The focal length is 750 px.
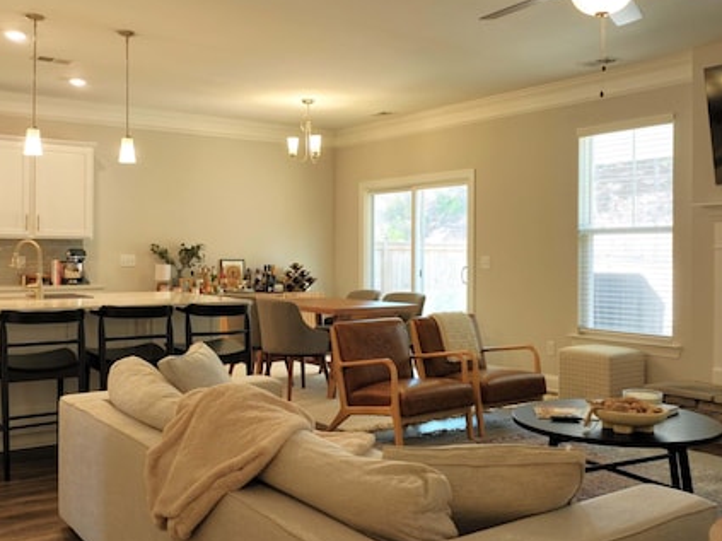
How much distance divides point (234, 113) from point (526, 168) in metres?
3.19

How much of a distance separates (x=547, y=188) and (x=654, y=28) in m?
2.00

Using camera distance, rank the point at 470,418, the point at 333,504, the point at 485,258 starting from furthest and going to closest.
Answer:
the point at 485,258, the point at 470,418, the point at 333,504

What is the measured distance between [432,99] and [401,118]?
0.92 metres

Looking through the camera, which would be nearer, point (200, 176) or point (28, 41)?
point (28, 41)

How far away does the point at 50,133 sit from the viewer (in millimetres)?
7355

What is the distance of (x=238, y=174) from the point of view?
8.52 meters

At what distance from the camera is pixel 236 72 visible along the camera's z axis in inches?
243

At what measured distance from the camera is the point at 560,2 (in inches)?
176

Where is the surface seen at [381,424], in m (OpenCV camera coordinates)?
(0.15, 1.10, 5.37)

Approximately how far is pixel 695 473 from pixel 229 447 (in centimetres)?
320

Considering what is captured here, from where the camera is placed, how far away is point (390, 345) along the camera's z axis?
507cm

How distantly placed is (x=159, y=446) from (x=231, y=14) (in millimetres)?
3215

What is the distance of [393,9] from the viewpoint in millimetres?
4580

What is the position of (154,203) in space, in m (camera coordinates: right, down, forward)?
(-2.21, -0.71, 7.95)

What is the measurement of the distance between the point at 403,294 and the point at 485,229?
103 cm

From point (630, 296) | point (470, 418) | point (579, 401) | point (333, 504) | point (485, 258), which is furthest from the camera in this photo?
point (485, 258)

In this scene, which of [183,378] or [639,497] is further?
[183,378]

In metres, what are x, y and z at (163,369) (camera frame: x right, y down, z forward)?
(-0.80, 0.40, 3.02)

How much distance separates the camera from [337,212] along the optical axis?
9.33 meters

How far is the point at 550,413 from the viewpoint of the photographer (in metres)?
3.73

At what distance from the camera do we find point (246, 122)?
27.8ft

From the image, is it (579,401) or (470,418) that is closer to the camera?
(579,401)
